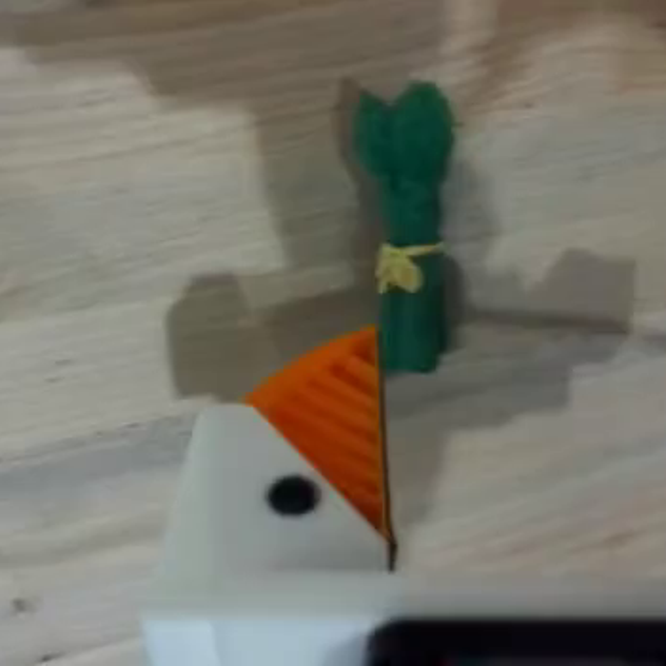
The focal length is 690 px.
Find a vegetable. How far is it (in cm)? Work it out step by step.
Location: (408, 217)
Endpoints: (402, 92), (402, 372)
Size in pixels = 372 - 92 = 280 px
True size ≈ 9.5 cm
Distance = focal length · true size / size in pixels = 690 · 9.5 / 280 = 23.4 cm
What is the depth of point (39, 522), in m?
0.254
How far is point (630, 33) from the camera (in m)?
0.258
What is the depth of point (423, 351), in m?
0.246
